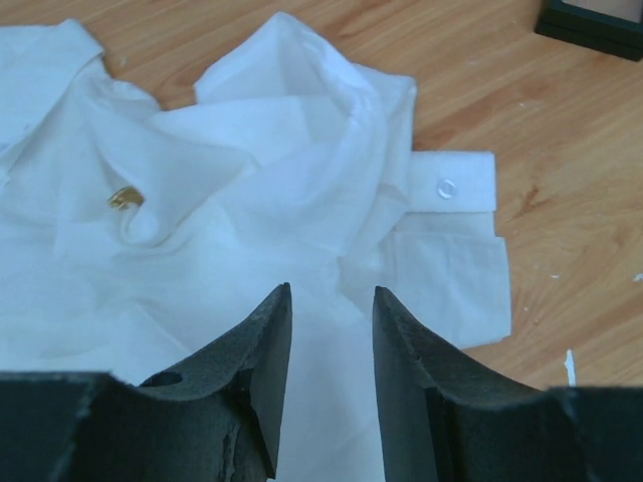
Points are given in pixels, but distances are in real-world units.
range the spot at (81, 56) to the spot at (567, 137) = 293 millimetres
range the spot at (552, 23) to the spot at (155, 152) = 246 millimetres
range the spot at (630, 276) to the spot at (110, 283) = 273 millimetres
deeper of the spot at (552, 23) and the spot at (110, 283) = the spot at (552, 23)
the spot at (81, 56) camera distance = 262 millimetres
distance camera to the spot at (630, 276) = 231 millimetres
